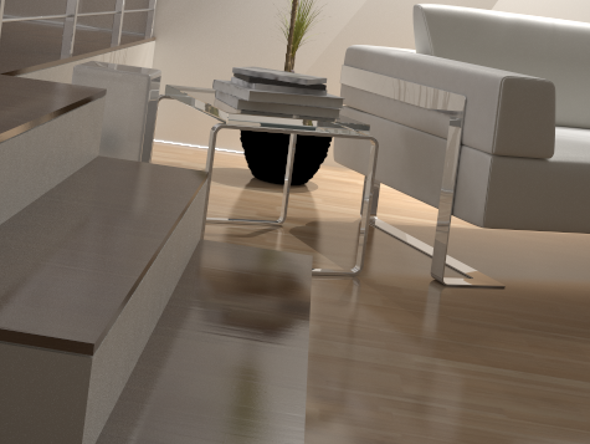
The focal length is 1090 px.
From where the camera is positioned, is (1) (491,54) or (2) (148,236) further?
(1) (491,54)

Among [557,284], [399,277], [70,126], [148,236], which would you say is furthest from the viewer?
[557,284]

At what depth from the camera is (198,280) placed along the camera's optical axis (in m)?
2.13

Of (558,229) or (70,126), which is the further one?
(558,229)

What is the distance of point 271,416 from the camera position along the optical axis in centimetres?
154

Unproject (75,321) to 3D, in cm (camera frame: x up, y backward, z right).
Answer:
(-12, -132, -26)

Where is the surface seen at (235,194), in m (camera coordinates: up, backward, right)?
(0.09, -3.82, -0.21)

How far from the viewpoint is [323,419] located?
6.48 ft

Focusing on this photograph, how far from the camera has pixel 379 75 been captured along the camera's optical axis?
3324mm

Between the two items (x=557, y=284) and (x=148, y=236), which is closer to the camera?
(x=148, y=236)

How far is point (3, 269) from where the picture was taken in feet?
4.84

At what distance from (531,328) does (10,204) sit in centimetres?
143

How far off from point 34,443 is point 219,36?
3.52 m

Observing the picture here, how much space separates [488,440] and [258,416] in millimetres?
608

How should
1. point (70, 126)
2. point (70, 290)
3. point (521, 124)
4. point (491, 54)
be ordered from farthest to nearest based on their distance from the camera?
1. point (491, 54)
2. point (521, 124)
3. point (70, 126)
4. point (70, 290)

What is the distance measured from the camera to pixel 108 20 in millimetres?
4637

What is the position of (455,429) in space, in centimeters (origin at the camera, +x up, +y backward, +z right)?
(-35, -203, 27)

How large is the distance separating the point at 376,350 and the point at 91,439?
1128 mm

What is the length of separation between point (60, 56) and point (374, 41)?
189 centimetres

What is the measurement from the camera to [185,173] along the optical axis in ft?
7.77

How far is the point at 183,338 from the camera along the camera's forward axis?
5.88ft

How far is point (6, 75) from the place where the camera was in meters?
2.46

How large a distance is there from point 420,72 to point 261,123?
60 cm
